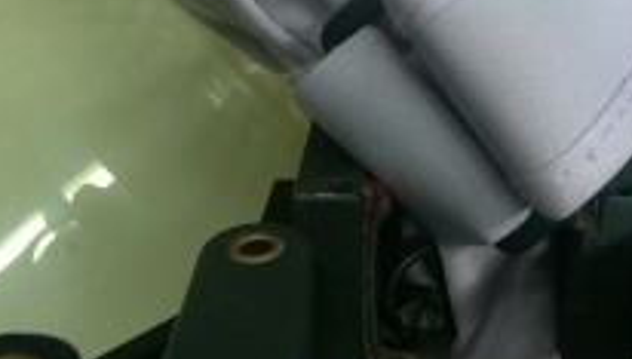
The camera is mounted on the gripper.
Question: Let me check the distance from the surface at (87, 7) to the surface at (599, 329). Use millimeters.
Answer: Approximately 263 millimeters

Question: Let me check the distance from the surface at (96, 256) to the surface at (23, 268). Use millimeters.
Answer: Approximately 25 millimeters

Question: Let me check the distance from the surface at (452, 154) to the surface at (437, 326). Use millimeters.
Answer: Approximately 25 millimeters

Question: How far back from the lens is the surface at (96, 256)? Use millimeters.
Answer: Approximately 258 millimeters

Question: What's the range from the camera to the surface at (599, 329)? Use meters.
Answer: Approximately 0.079 meters

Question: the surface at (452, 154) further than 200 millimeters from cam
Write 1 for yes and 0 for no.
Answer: 0

